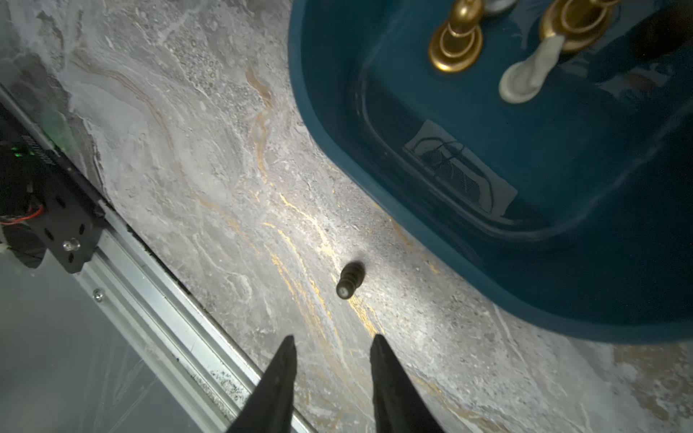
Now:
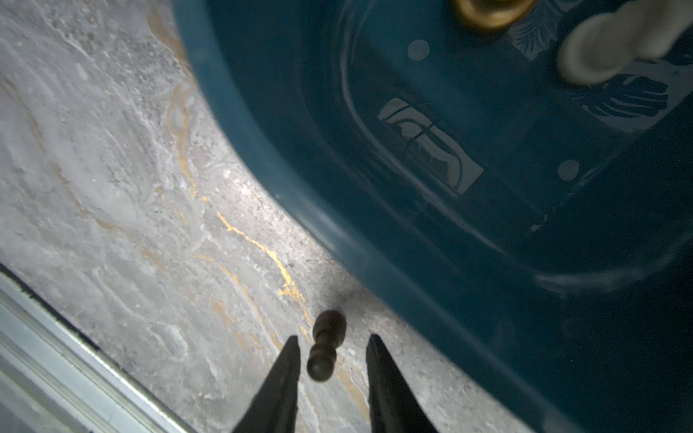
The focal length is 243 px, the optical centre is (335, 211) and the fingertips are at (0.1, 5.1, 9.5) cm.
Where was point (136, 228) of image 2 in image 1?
[225, 205]
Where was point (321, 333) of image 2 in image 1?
[346, 274]
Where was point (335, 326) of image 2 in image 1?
[356, 270]
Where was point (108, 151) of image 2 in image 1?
[213, 154]
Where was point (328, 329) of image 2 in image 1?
[352, 272]
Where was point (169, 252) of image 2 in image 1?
[245, 221]
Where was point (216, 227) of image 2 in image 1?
[278, 203]
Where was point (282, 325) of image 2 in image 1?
[319, 274]
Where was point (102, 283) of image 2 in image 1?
[198, 244]
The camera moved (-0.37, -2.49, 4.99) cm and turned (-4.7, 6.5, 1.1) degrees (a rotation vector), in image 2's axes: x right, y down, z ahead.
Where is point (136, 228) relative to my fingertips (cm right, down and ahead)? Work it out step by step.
Same point in image 1: (225, 205)
Lens distortion: small
Without the rotation = (225, 205) rotated by (4.7, -6.5, -1.1) degrees = (189, 186)
Shift in x = 189 - 136 = 53 px
Pixels from centre = 189 - 335 = -146 px
Depth = (focal length * move right - pixels from centre * move ahead) / shift = (243 * (-0.37) - (-146) * 4.99) / 53 = (-89.91 - (-728.54)) / 53 = 638.63 / 53 = 12.0 cm
Right of the camera = (x - centre x) * depth / focal length = (136 - 335) * 12.0 / 243 = -9.8 cm
Down from the camera = (y - centre y) * depth / focal length = (228 - 211) * 12.0 / 243 = 0.8 cm
Offset = (right, down, depth) - fingertips = (-9.8, 0.8, 12.0) - (0.1, 5.1, 9.5) = (-9.9, -4.3, 2.5) cm
Would the fingertips close on that exact spot? no
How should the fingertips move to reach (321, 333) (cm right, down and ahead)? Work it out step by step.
Same point in image 1: (346, 274)
Lens distortion: small
Without the rotation = (346, 274) rotated by (4.7, -6.5, -1.1) degrees = (319, 253)
Shift in y = 253 - 333 = -80 px
Pixels from centre = 253 - 211 = 42 px
Depth = (focal length * move down - pixels from centre * move ahead) / shift = (243 * (-2.49) - 42 * 4.99) / (-80) = (-605.07 - 209.58) / (-80) = -814.65 / (-80) = 10.2 cm
Right of the camera ≈ -0.6 cm
Down from the camera ≈ 4.8 cm
Offset = (right, down, depth) - fingertips = (-0.6, 4.8, 10.2) - (0.1, 5.1, 9.5) = (-0.7, -0.3, 0.7) cm
Would the fingertips close on that exact spot? maybe
